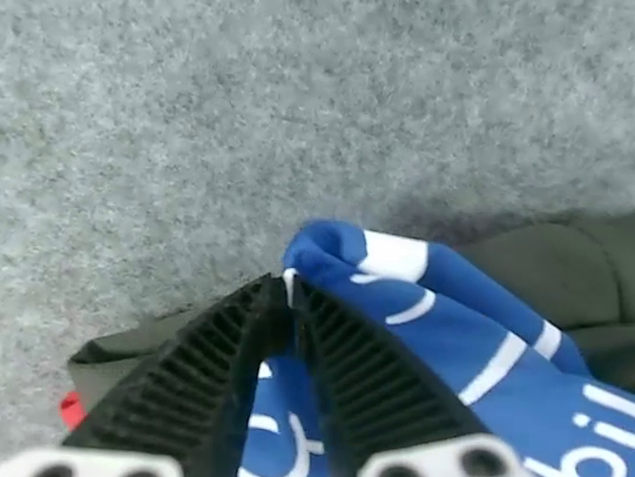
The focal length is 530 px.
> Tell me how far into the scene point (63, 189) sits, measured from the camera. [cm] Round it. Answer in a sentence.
The distance from the camera to point (63, 189) is 15cm.
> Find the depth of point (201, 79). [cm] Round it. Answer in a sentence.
Point (201, 79) lies at roughly 14cm from the camera.
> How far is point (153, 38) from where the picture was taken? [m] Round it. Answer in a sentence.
The distance from the camera to point (153, 38) is 0.13m.
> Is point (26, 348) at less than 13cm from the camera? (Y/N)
N.
